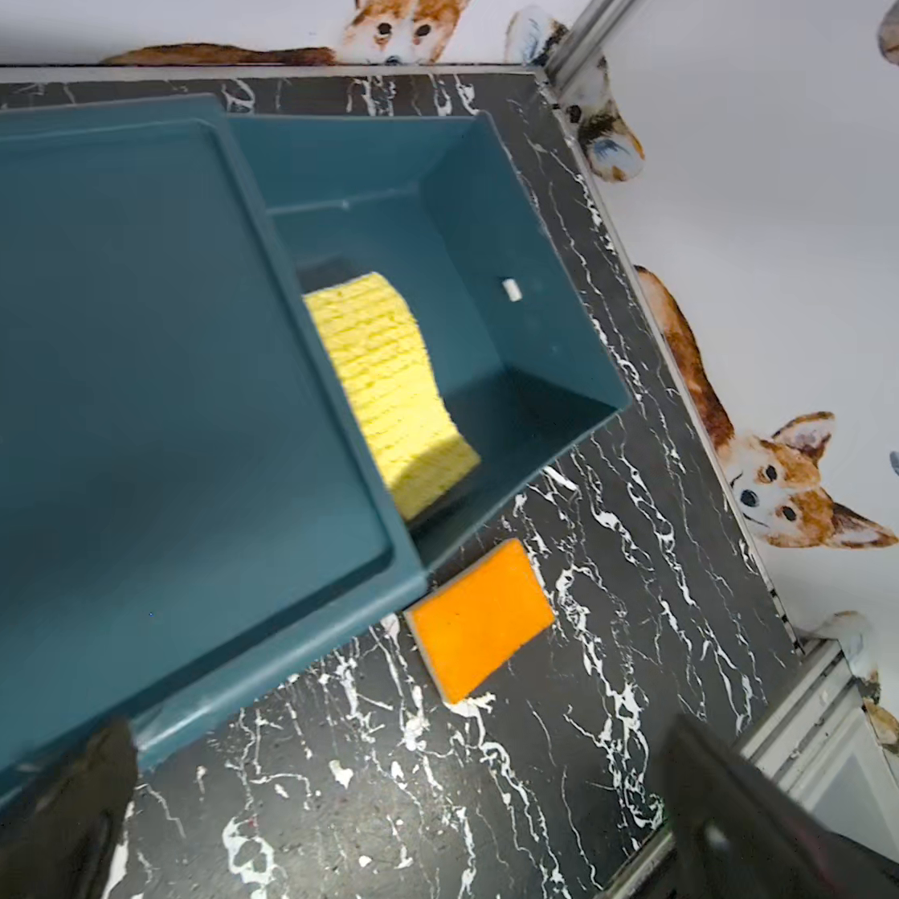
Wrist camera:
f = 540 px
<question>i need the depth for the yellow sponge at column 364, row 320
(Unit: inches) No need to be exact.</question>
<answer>10 inches.</answer>
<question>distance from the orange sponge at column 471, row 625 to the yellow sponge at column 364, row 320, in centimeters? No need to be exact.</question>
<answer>25 centimeters.</answer>
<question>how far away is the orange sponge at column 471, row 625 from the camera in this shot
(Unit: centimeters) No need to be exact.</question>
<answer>41 centimeters.</answer>
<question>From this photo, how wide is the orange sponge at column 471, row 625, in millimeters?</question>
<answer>72 millimeters.</answer>
